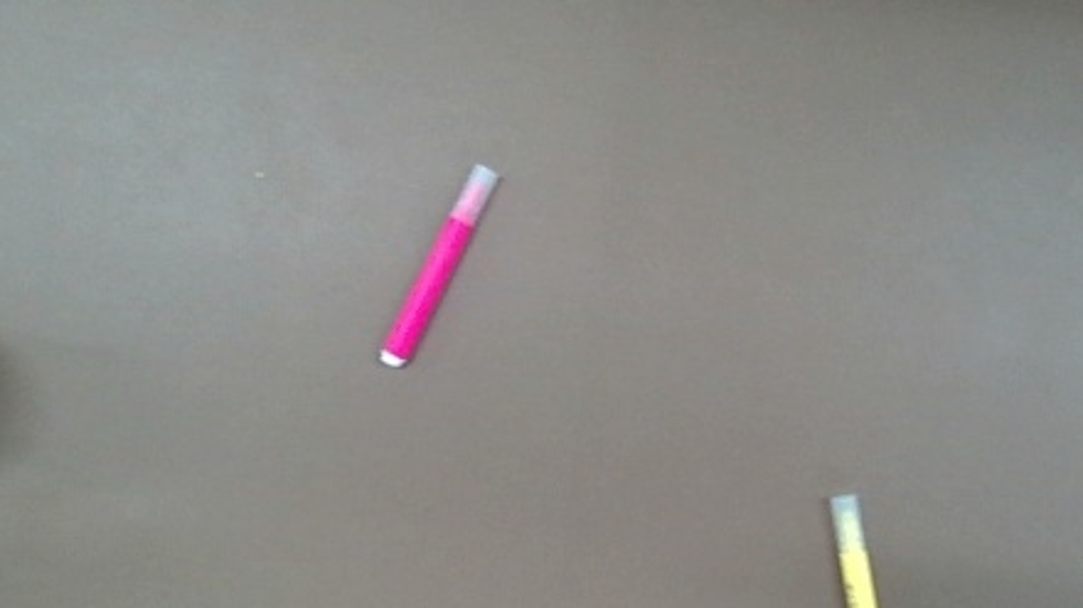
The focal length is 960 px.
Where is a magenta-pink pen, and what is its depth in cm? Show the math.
Position in the image: (456, 232)
Opposite edges: (391, 364), (489, 168)
Span in the image = sqrt((489 - 391)^2 + (364 - 168)^2) = 219 px
True span: about 13.4 cm
Distance from the camera = focal length * true span / span in the image = 960 * 13.4 / 219 = 58.7 cm
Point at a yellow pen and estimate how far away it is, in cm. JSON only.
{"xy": [845, 508], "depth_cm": 59.1}
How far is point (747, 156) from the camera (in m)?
0.579
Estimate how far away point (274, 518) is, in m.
0.609
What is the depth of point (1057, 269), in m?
0.578
